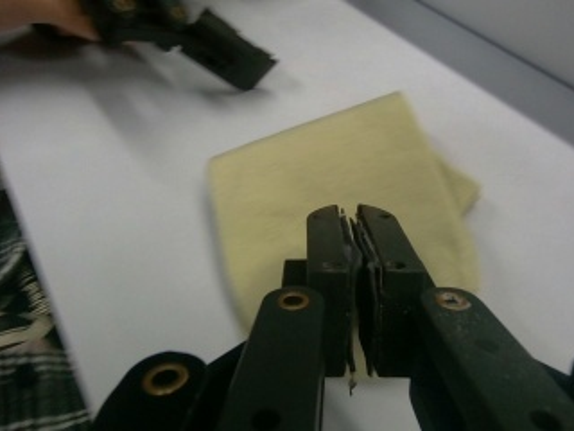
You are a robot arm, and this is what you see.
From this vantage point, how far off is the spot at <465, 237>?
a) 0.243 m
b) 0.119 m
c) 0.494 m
b) 0.119 m
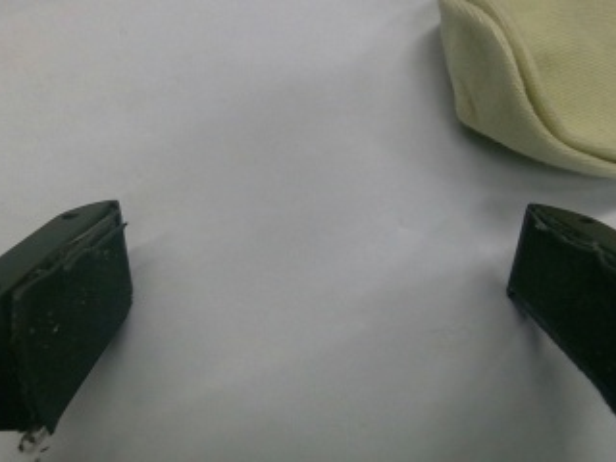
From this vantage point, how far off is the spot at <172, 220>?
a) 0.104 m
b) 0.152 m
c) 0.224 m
a) 0.104 m
